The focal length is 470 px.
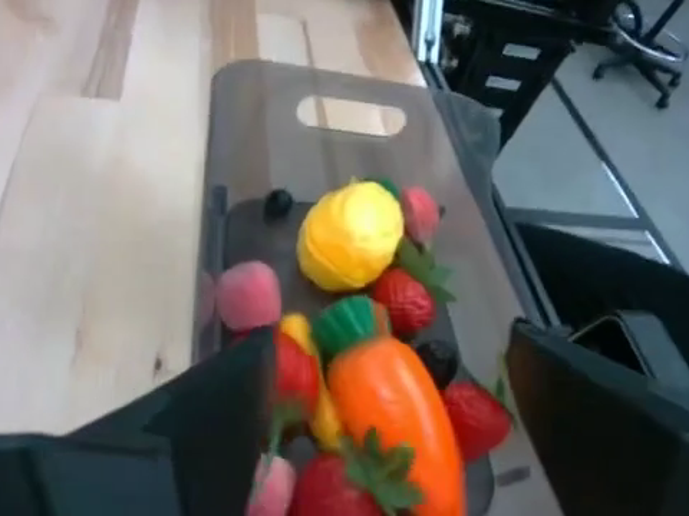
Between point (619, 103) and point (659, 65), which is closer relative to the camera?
point (619, 103)

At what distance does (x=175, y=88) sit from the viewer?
12.74 inches

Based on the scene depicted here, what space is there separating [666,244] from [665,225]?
0.13 meters

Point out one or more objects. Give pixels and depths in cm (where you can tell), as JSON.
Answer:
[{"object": "orange carrot", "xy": [383, 402], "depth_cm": 17.2}, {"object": "yellow lemon", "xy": [349, 235], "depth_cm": 20.9}, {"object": "pink berry", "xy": [246, 293]}]

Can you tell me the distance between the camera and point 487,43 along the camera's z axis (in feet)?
1.78

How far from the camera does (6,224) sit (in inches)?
8.92

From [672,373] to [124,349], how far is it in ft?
0.79

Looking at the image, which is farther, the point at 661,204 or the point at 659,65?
the point at 659,65

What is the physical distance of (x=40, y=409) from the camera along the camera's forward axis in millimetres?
181

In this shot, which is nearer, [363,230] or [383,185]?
[363,230]

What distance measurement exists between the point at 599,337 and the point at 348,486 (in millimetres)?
145

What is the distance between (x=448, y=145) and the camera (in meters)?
0.26

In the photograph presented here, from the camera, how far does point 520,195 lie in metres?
1.92

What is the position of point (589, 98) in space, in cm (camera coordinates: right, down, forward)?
(143.1, -93.6, 269.8)

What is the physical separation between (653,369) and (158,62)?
35.7 centimetres

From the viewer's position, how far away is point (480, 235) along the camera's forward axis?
26.6 centimetres

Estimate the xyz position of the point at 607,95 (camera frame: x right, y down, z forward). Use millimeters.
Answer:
(1602, -991, 2804)

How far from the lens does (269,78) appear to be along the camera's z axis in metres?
0.22
